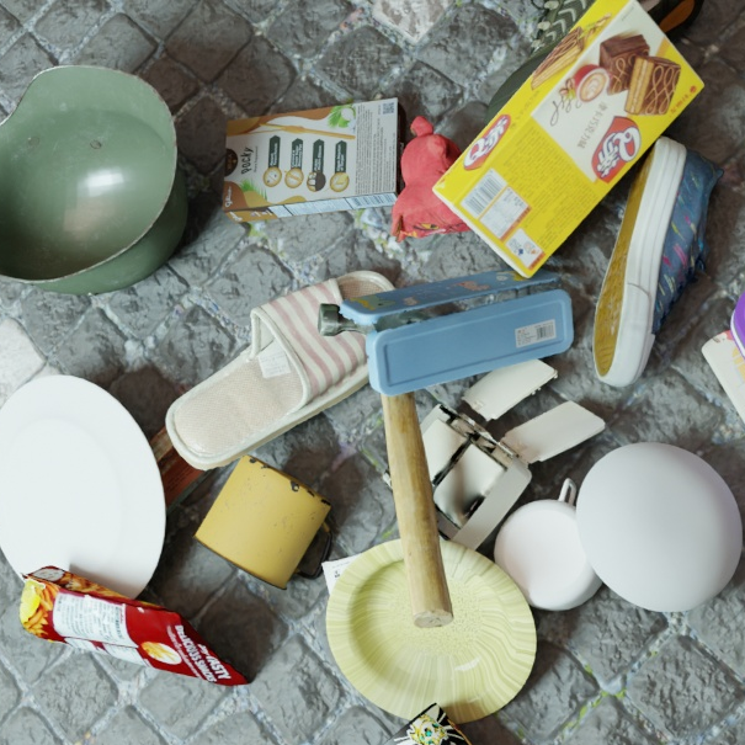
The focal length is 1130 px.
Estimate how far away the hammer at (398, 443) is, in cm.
97.5
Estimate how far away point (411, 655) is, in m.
0.978
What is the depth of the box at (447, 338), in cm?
102.3
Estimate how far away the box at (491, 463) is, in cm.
101.3
